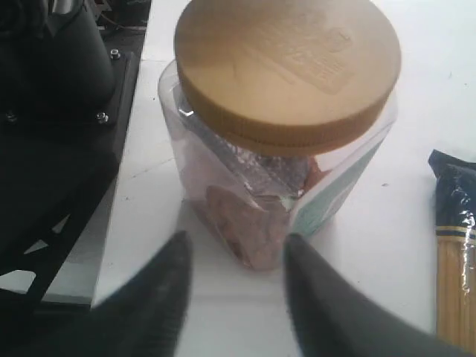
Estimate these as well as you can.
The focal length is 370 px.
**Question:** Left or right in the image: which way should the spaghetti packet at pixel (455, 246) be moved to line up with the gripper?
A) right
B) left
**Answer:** B) left

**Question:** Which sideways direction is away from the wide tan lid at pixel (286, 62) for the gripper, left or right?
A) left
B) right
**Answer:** A) left

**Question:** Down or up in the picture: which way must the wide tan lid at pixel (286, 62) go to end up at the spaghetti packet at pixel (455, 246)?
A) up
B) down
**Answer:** B) down

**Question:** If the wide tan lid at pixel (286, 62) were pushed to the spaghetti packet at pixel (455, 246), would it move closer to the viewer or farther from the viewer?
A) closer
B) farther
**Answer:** B) farther

